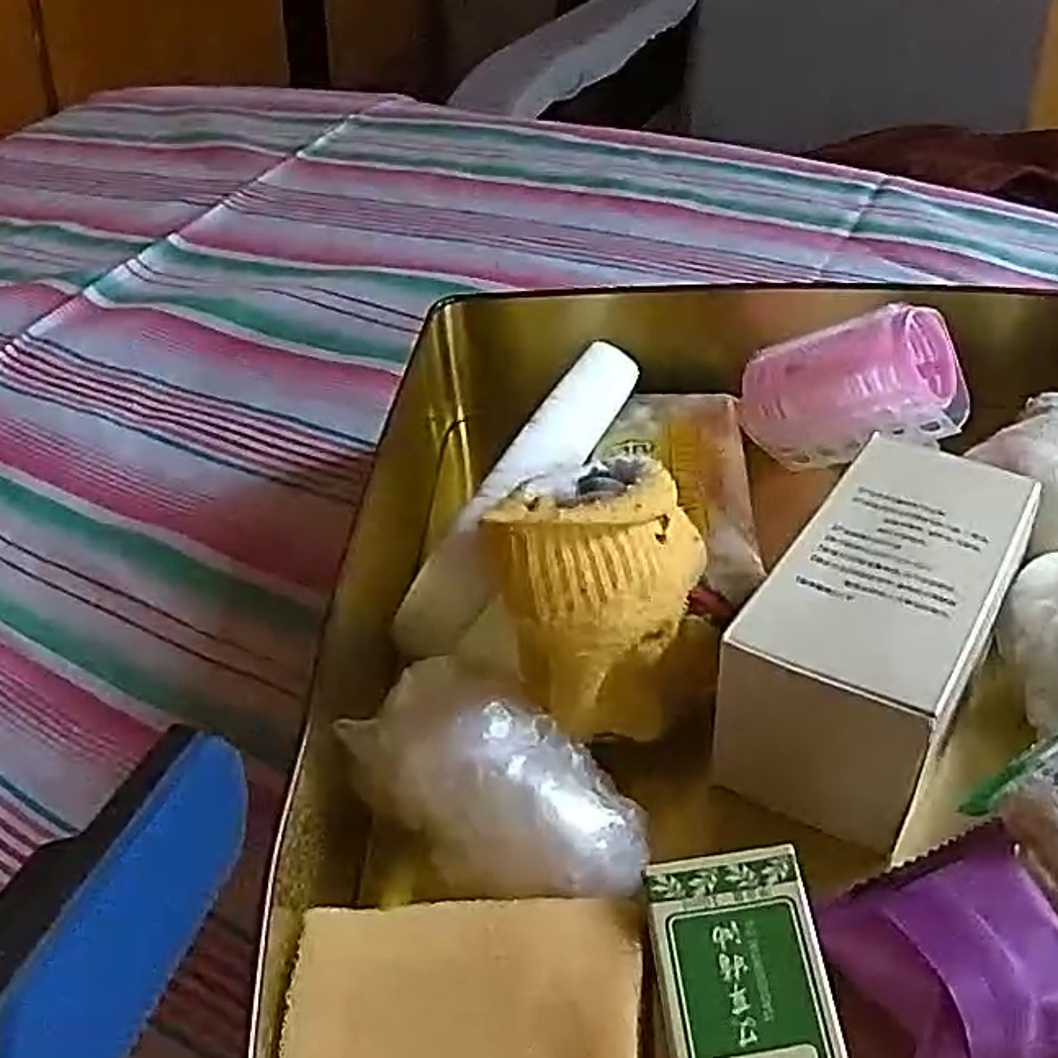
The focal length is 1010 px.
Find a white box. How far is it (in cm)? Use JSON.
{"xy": [872, 636], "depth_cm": 21.2}
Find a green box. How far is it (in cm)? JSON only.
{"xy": [749, 1013], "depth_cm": 16.2}
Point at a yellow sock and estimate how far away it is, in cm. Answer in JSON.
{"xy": [602, 587], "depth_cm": 21.3}
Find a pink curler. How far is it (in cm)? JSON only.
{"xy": [856, 383], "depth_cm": 29.8}
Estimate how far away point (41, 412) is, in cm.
36.2
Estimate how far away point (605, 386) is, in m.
0.292
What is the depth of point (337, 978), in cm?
16.3
